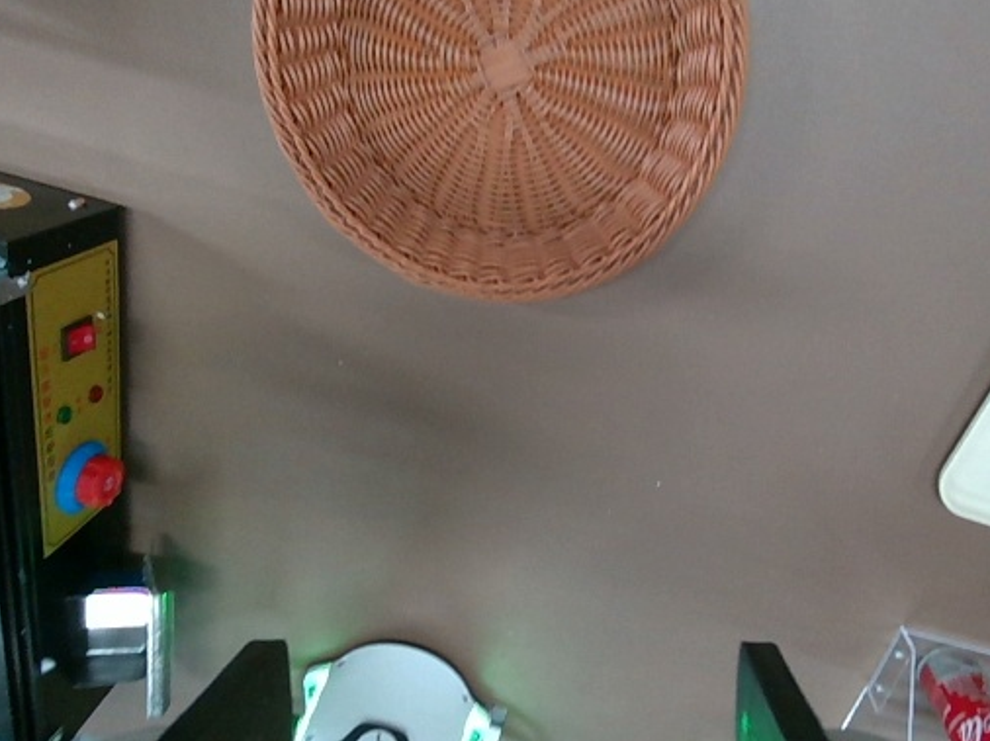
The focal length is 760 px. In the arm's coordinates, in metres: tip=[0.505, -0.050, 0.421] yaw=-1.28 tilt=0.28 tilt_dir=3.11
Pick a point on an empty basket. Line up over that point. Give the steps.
Empty basket: pixel (503, 98)
Spot straight below the gripper: (606, 249)
Offset right in the picture ≈ -0.070 m
Offset up in the picture ≈ 0.092 m
Picture right, in the arm's axes = (cos(yaw), sin(yaw)) = (cos(-1.28), sin(-1.28)) = (0.287, -0.958)
Picture up, in the arm's axes = (-sin(yaw), cos(yaw)) = (0.958, 0.287)
Move = offset right * picture right + offset up * picture up = -0.070 * (0.287, -0.958) + 0.092 * (0.958, 0.287) = (0.068, 0.093) m
New position = tip + move = (0.505, -0.050) + (0.068, 0.093) = (0.573, 0.043) m
Distance to move = sqrt(0.068^2 + 0.093^2) = 0.115 m
Lined up before the move (within 0.02 m)? 0.115 >= 0.02, so no
